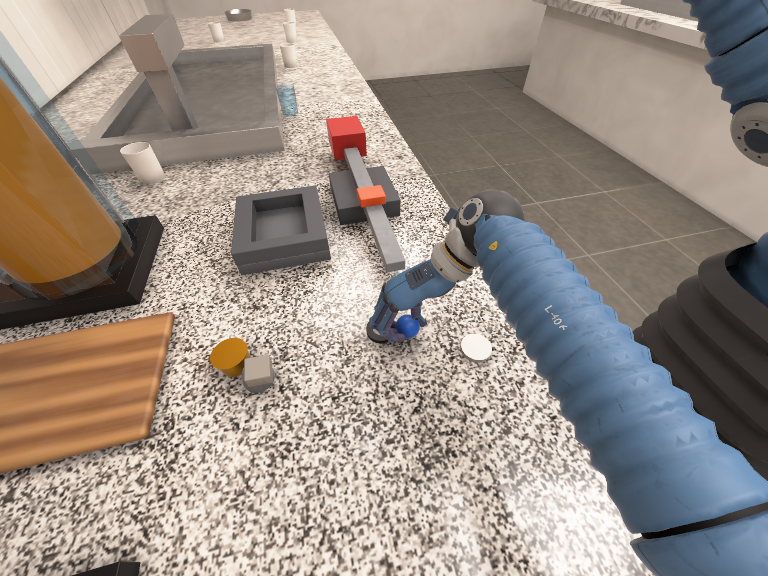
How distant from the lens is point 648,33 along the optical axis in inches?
95.08

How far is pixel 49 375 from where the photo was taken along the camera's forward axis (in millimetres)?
536

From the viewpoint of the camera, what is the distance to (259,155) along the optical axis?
3.539ft

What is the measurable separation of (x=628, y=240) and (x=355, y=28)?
3.94 meters

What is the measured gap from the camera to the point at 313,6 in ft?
12.18

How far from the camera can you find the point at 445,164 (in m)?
2.85

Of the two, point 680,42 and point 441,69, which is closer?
point 680,42

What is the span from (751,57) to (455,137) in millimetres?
2990

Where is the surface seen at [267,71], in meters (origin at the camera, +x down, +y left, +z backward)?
(-1.011, 0.544, -1.497)

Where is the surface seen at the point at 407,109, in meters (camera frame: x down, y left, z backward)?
(-2.058, -0.271, -3.697)

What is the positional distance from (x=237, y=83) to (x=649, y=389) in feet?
6.32

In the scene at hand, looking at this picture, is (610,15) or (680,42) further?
(610,15)

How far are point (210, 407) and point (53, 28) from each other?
6.962 ft

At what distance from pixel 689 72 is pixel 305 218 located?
316.6 centimetres

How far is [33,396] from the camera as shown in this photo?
1.682ft

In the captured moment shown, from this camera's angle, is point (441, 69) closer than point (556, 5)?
No

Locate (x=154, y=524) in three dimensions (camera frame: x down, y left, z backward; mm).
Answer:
(307, 298, -416)

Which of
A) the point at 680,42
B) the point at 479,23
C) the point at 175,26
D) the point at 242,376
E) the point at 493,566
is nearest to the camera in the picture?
the point at 493,566

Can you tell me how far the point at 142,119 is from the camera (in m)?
1.28

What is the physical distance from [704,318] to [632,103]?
317.1 cm

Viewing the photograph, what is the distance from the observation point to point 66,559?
1.292 feet

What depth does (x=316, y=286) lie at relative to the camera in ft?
2.25

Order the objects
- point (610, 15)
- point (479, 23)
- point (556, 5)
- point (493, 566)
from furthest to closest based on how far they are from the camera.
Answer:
1. point (479, 23)
2. point (556, 5)
3. point (610, 15)
4. point (493, 566)
